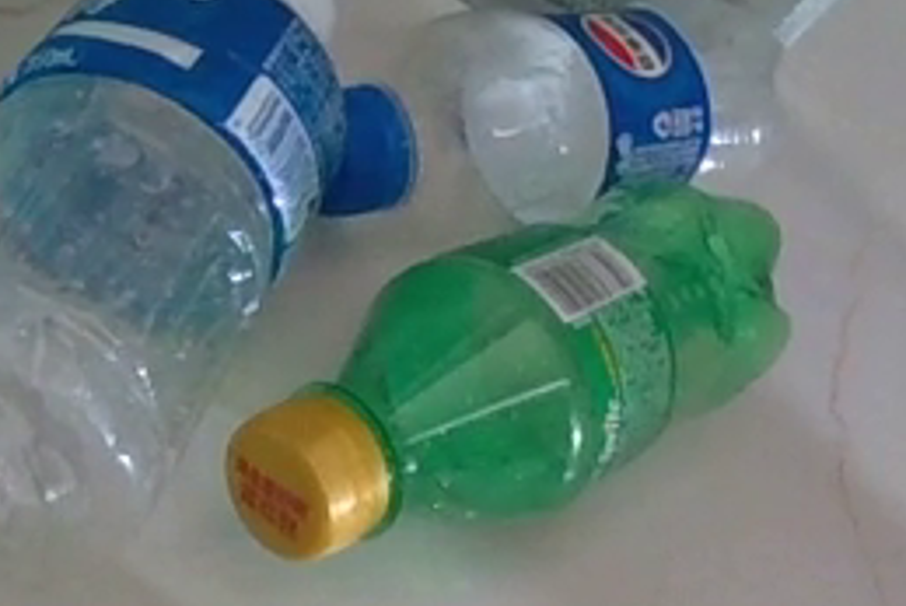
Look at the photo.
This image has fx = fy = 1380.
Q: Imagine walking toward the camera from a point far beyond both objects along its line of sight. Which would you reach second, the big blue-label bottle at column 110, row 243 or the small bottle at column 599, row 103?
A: The big blue-label bottle.
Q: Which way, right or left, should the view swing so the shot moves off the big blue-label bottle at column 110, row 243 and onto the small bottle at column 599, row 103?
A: Right.
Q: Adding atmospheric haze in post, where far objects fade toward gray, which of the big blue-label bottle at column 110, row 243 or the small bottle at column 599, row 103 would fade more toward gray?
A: The small bottle.
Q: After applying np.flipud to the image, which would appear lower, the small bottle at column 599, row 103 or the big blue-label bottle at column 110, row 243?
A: The small bottle.
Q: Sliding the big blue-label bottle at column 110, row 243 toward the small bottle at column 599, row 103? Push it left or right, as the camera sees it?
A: Right.
